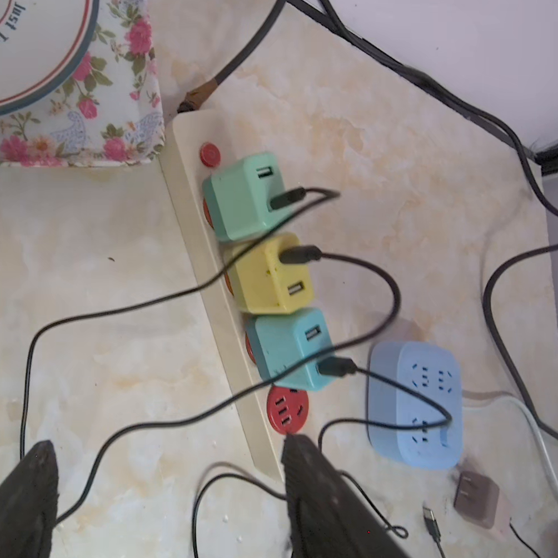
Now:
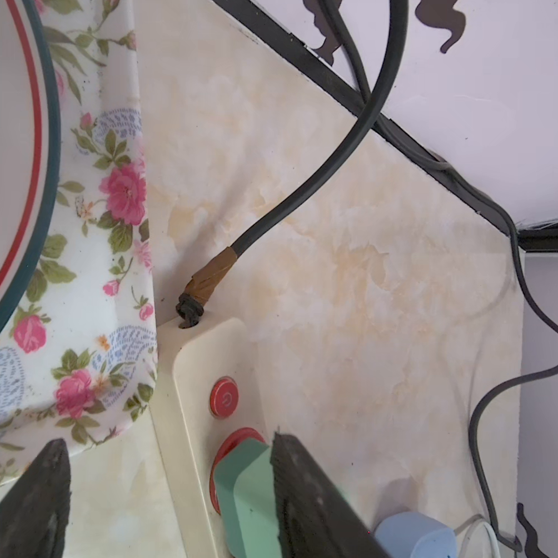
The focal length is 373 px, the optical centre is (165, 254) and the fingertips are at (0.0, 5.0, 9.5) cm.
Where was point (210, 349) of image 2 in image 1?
[198, 122]
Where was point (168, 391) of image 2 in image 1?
[172, 145]
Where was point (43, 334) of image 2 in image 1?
[95, 111]
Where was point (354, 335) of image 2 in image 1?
[334, 182]
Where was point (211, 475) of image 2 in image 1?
[203, 198]
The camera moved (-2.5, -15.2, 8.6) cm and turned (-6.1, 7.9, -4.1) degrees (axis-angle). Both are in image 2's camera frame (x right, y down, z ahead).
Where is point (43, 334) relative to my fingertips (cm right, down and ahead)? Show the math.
In image 1: (95, 111)
Lens distortion: small
With the camera's turn undone = (95, 111) rotated by (6.1, -7.9, 4.1) degrees = (48, 50)
Disparity in y = 50 − 334 = -284 px
Pixels from centre = 50 − 254 = -204 px
Depth = (focal length × move down − pixels from centre × move ahead) / disparity = (373 × (-15.2) − (-204) × 8.6) / (-284) = (-5669.6 − (-1754.4)) / (-284) = -3915.2 / (-284) = 13.8 cm
Right of the camera ≈ -4.5 cm
Down from the camera ≈ 2.8 cm
Offset = (right, down, depth) − fingertips = (-4.5, 2.8, 13.8) − (0.0, 5.0, 9.5) = (-4.5, -2.2, 4.3) cm
Between the fingers? no
